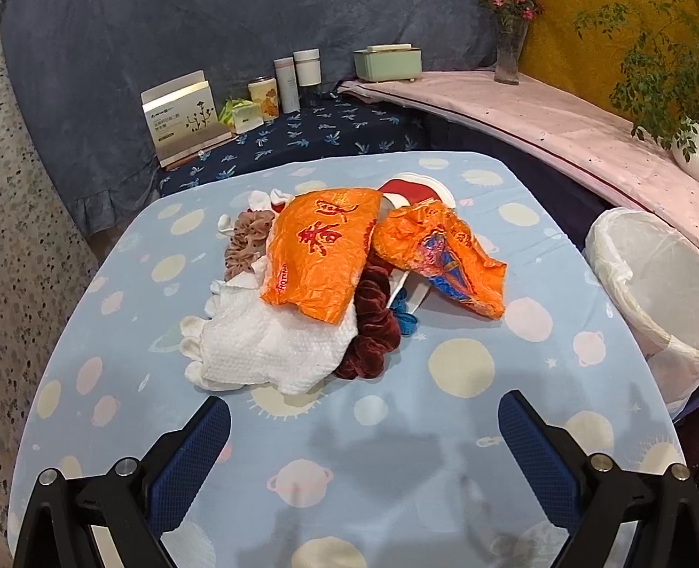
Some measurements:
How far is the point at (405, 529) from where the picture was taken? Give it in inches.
around 6.3 inches
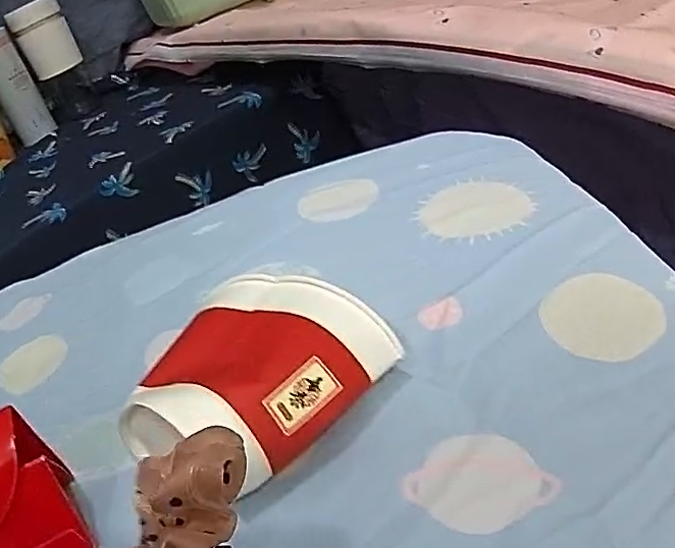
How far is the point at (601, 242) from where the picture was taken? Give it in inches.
around 11.4 inches
